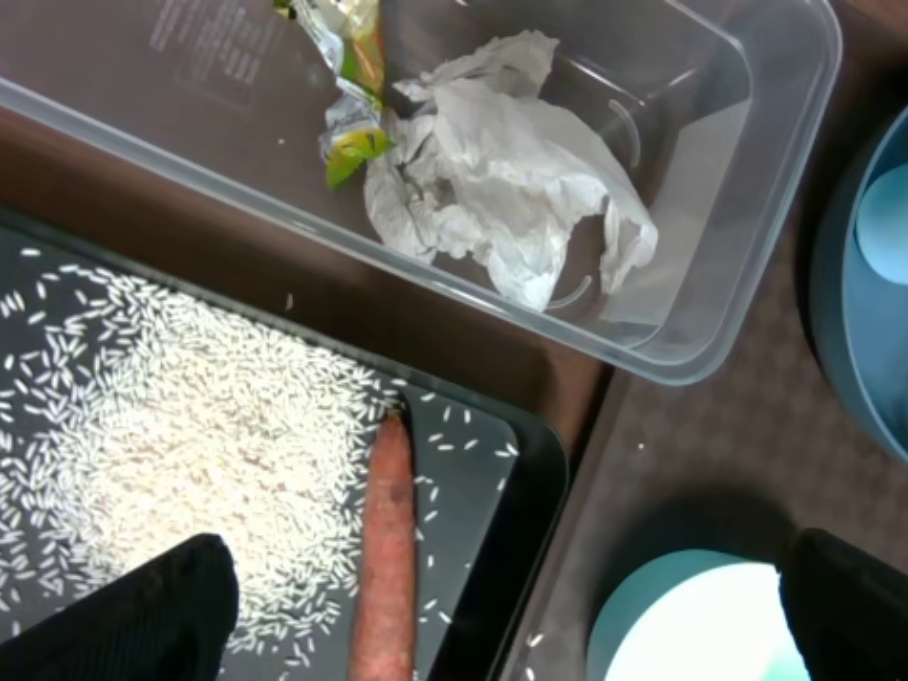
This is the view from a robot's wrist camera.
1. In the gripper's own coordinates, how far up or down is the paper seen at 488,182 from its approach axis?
2.8 centimeters up
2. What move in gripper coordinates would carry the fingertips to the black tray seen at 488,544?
0.6 centimeters left, then 12.8 centimeters down, then 13.8 centimeters forward
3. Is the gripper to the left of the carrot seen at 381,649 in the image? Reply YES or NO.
NO
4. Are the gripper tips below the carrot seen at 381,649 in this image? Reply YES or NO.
NO
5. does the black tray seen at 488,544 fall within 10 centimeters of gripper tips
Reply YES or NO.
NO
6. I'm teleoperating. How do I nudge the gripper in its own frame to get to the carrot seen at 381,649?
4.8 centimeters left, then 14.2 centimeters down, then 9.5 centimeters forward
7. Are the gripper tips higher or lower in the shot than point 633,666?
higher
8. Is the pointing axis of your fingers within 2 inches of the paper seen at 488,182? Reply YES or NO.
YES
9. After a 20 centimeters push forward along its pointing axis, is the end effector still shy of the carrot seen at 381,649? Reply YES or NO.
NO
